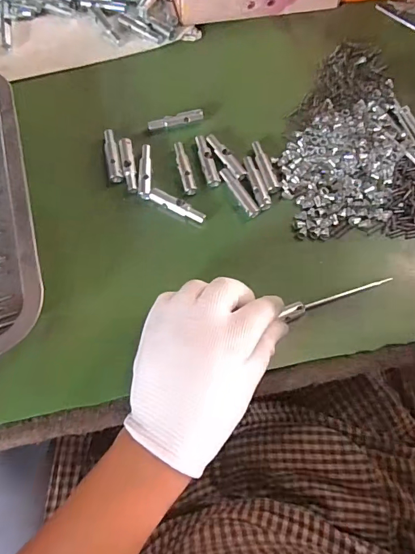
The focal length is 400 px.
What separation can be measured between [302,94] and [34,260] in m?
0.285

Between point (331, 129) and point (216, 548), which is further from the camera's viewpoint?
point (331, 129)

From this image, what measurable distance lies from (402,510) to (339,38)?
0.460 m

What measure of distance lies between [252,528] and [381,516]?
0.412 ft

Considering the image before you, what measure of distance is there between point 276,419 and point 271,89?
334 mm

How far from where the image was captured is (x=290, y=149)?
36.2 cm

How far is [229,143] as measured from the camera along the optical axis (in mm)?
361

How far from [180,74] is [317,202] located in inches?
7.30

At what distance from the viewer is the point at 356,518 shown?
1.252ft

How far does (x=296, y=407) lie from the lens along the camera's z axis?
422mm

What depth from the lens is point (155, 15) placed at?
398 mm

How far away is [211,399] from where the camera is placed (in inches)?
9.81

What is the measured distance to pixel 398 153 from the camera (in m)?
0.356

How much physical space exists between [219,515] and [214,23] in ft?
1.546

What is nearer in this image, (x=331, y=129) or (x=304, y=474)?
(x=331, y=129)

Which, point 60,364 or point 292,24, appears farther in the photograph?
point 292,24

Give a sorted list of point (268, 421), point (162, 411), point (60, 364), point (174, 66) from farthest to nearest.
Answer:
point (268, 421), point (174, 66), point (60, 364), point (162, 411)

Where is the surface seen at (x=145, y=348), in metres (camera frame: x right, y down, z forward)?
(-0.042, 0.049, 0.280)

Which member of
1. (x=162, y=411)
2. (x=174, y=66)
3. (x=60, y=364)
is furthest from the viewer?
(x=174, y=66)

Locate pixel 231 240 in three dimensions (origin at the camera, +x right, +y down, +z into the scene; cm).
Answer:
(2.1, -3.1, 34.5)

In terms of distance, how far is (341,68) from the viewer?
386mm

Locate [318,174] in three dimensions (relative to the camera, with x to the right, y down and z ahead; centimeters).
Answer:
(9.8, -9.1, 35.2)

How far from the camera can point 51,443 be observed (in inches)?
16.33
